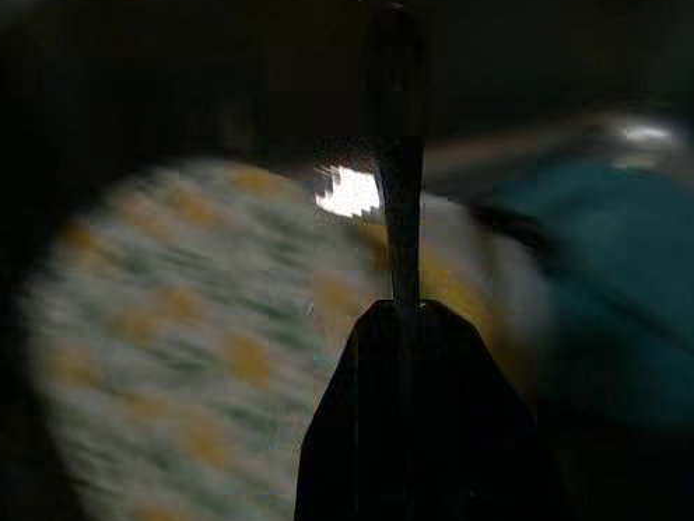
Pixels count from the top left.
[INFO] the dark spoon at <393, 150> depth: 4.1 inches
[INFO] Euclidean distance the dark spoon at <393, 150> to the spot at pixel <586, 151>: 14.3 inches
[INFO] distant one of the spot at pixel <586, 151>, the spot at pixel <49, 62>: The spot at pixel <586, 151>
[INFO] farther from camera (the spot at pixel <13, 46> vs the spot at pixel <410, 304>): The spot at pixel <13, 46>
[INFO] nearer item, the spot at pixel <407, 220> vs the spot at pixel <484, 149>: The spot at pixel <407, 220>
